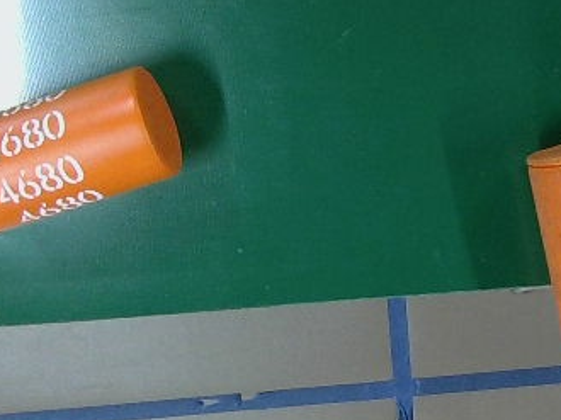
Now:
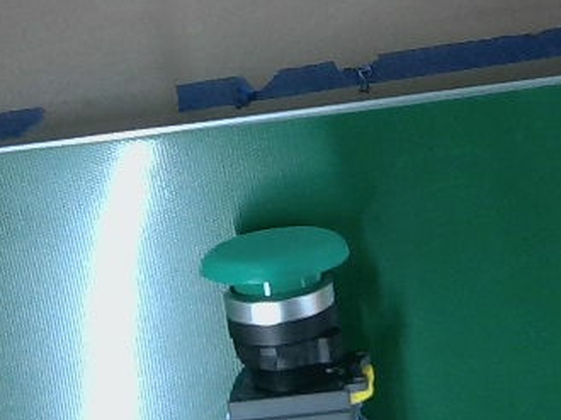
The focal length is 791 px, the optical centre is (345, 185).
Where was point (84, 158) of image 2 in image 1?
out of view
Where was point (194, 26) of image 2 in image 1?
out of view
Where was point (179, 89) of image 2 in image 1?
out of view
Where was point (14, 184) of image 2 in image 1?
out of view
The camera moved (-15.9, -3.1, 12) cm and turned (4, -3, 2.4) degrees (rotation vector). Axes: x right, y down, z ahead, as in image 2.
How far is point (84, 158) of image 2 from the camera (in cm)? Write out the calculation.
Same point in image 1: out of view, so can't triangulate
Depth by eye ~ 22.4 cm
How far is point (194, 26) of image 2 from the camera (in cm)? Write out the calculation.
Same point in image 1: out of view, so can't triangulate
Depth by eye ~ 28.7 cm
